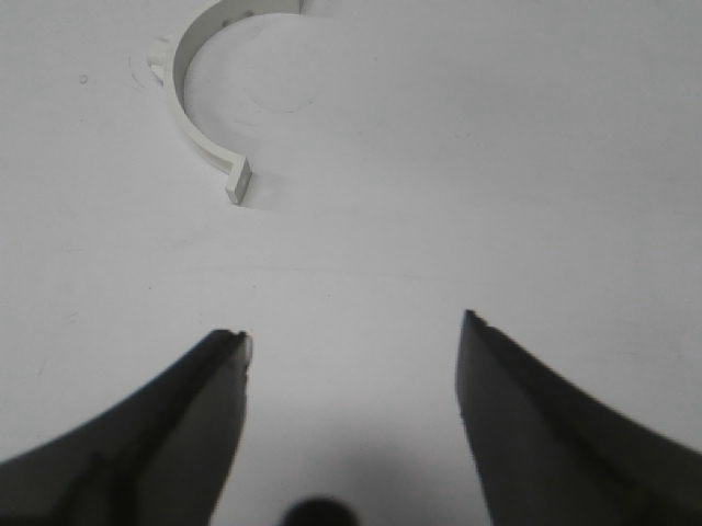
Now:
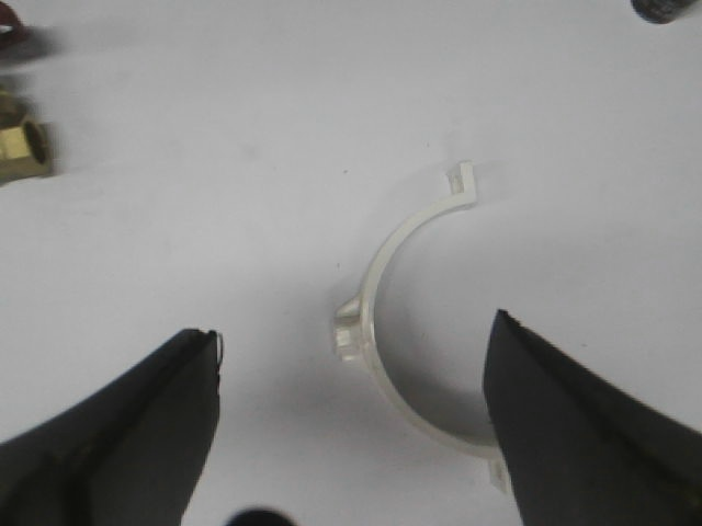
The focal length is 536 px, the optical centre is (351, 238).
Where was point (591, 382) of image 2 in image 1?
on the gripper
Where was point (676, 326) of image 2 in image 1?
out of view
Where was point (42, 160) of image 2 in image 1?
out of view
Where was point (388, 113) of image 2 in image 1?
out of view
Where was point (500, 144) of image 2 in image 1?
out of view
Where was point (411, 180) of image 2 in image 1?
out of view
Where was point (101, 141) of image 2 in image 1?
out of view
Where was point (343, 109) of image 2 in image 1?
out of view
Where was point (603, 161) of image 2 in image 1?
out of view
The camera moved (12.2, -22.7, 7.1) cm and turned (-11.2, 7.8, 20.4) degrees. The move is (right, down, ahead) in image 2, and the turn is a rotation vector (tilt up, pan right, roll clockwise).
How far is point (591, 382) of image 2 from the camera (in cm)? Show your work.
Same point in image 1: it moves with the camera, so can't triangulate
Estimated depth ≈ 8.9 cm
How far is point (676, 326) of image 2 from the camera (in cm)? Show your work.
Same point in image 1: out of view, so can't triangulate
Estimated depth ≈ 26.2 cm
